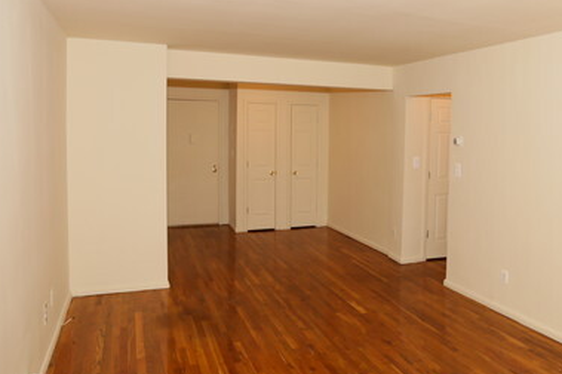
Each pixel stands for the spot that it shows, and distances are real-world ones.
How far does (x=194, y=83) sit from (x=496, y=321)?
5584 millimetres

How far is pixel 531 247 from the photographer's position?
3.93m

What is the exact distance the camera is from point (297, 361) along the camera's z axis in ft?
11.6

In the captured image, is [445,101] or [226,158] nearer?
[445,101]

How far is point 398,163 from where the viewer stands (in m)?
5.95

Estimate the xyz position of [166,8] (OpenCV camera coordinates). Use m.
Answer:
(-0.76, -1.22, 3.32)

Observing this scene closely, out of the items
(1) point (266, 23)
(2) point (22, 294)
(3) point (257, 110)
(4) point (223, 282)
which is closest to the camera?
(2) point (22, 294)

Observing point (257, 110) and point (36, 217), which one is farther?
point (257, 110)

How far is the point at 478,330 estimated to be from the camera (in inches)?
156

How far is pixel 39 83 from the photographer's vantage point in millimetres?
3428

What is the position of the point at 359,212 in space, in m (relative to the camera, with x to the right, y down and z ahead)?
(1.20, 0.38, 7.17)

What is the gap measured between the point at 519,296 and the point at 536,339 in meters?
0.42

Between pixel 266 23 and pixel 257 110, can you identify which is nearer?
pixel 266 23

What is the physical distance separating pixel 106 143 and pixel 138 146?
0.96ft

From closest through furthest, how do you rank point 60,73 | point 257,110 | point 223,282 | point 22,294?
point 22,294 → point 60,73 → point 223,282 → point 257,110

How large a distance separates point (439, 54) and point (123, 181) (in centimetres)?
347

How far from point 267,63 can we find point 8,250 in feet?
11.7

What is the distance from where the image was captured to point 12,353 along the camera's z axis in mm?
2697

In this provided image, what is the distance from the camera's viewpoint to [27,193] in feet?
10.1

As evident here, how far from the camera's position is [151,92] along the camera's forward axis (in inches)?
194

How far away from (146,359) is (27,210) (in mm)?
1358

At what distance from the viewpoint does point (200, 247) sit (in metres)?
7.03

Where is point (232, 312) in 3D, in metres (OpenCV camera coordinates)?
(-0.42, 1.12, 4.51)
